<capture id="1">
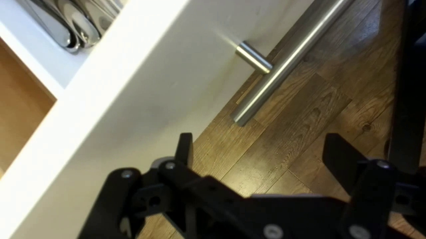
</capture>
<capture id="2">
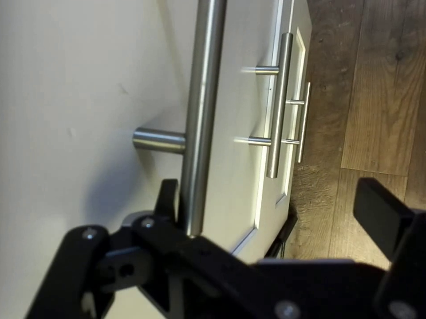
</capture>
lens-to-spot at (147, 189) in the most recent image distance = 6 in.
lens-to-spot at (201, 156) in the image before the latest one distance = 38 in.
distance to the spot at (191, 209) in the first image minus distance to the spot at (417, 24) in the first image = -25 in.
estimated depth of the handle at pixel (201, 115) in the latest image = 5 in.
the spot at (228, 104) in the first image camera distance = 37 in.
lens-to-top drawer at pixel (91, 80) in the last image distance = 5 in.
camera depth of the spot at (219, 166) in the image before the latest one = 37 in.
